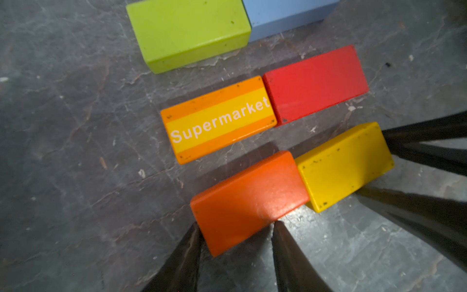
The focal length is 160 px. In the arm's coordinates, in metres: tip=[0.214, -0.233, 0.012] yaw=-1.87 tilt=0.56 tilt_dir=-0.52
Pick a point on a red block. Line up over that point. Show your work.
Red block: at (315, 83)
Where the gripper would land: (235, 233)
Offset right in the picture: about 0.046 m
Offset up in the picture: about 0.082 m
Picture right, in the arm's axes = (cos(yaw), sin(yaw)) = (cos(-1.87), sin(-1.87)) = (-0.295, -0.956)
Picture up, in the arm's axes = (-sin(yaw), cos(yaw)) = (0.956, -0.295)
Move = offset right * picture right + offset up * picture up = 0.046 * (-0.295, -0.956) + 0.082 * (0.956, -0.295) = (0.065, -0.068) m
Target = tip + move = (0.214, -0.233) + (0.065, -0.068) = (0.279, -0.301) m
Length of the move = sqrt(0.065^2 + (-0.068)^2) = 0.094 m
Lined up to begin with (within 0.02 m)? 0.094 >= 0.02, so no
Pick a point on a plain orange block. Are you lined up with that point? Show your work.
Plain orange block: at (249, 202)
Where the gripper would land: (235, 233)
Offset right in the picture: about 0.006 m
Offset up in the picture: about 0.020 m
Picture right, in the arm's axes = (cos(yaw), sin(yaw)) = (cos(-1.87), sin(-1.87)) = (-0.295, -0.956)
Picture up, in the arm's axes = (-sin(yaw), cos(yaw)) = (0.956, -0.295)
Move = offset right * picture right + offset up * picture up = 0.006 * (-0.295, -0.956) + 0.020 * (0.956, -0.295) = (0.017, -0.012) m
Target = tip + move = (0.214, -0.233) + (0.017, -0.012) = (0.231, -0.245) m
Length of the move = sqrt(0.017^2 + (-0.012)^2) = 0.021 m
Lined up (within 0.02 m)? 0.021 >= 0.02, so no
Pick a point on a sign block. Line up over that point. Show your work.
Sign block: at (217, 121)
Where the gripper would land: (235, 233)
Offset right in the picture: about -0.011 m
Offset up in the picture: about 0.060 m
Picture right, in the arm's axes = (cos(yaw), sin(yaw)) = (cos(-1.87), sin(-1.87)) = (-0.295, -0.956)
Picture up, in the arm's axes = (-sin(yaw), cos(yaw)) = (0.956, -0.295)
Move = offset right * picture right + offset up * picture up = -0.011 * (-0.295, -0.956) + 0.060 * (0.956, -0.295) = (0.061, -0.007) m
Target = tip + move = (0.214, -0.233) + (0.061, -0.007) = (0.275, -0.240) m
Length of the move = sqrt(0.061^2 + (-0.007)^2) = 0.061 m
Lined up to begin with (within 0.02 m)? 0.061 >= 0.02, so no
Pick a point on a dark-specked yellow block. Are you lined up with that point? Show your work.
Dark-specked yellow block: at (346, 164)
Where the gripper would land: (235, 233)
Offset right in the picture: about 0.065 m
Offset up in the picture: about 0.038 m
Picture right, in the arm's axes = (cos(yaw), sin(yaw)) = (cos(-1.87), sin(-1.87)) = (-0.295, -0.956)
Picture up, in the arm's axes = (-sin(yaw), cos(yaw)) = (0.956, -0.295)
Move = offset right * picture right + offset up * picture up = 0.065 * (-0.295, -0.956) + 0.038 * (0.956, -0.295) = (0.017, -0.073) m
Target = tip + move = (0.214, -0.233) + (0.017, -0.073) = (0.231, -0.306) m
Length of the move = sqrt(0.017^2 + (-0.073)^2) = 0.075 m
Lined up (within 0.02 m)? 0.075 >= 0.02, so no
